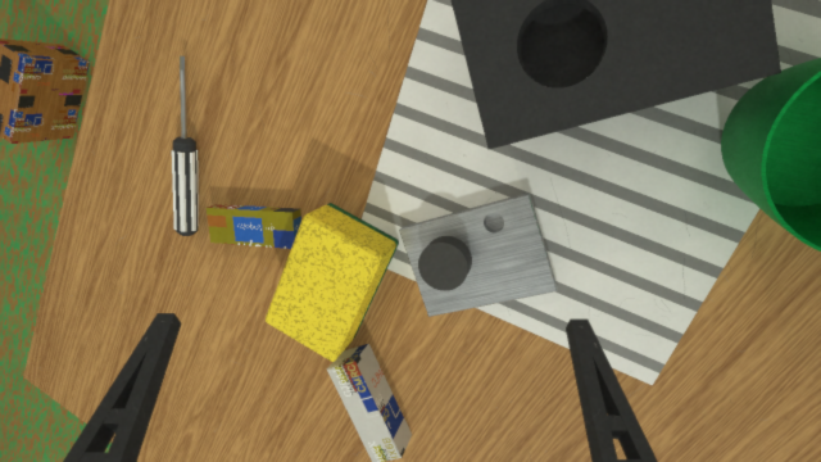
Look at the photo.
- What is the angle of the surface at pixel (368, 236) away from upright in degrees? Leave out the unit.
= 0
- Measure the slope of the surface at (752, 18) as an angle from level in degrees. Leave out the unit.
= 0
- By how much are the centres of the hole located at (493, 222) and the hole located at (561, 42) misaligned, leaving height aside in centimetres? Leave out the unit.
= 11
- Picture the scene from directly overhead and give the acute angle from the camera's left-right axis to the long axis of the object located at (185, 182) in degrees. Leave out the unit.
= 83
